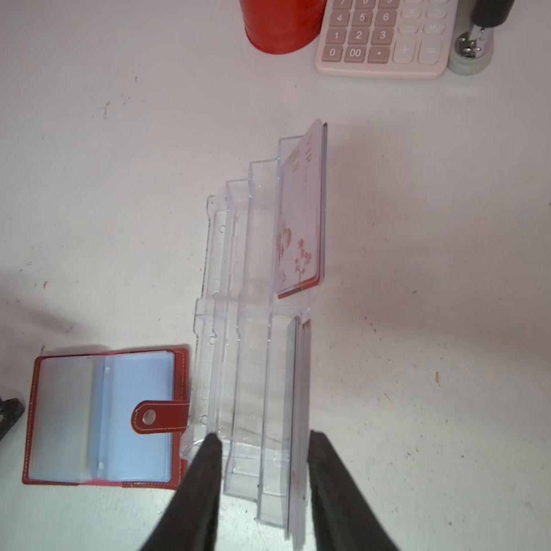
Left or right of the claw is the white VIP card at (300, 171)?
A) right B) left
A
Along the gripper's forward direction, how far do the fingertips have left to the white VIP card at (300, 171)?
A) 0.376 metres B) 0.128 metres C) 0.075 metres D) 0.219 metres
B
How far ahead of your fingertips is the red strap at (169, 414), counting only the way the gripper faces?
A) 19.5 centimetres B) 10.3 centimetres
B
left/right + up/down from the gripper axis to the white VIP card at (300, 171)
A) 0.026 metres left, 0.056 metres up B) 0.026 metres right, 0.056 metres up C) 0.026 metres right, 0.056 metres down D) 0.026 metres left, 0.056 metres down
B
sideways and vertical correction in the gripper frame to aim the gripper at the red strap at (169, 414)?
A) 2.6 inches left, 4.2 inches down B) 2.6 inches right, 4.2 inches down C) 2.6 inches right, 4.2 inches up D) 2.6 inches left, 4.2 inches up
A
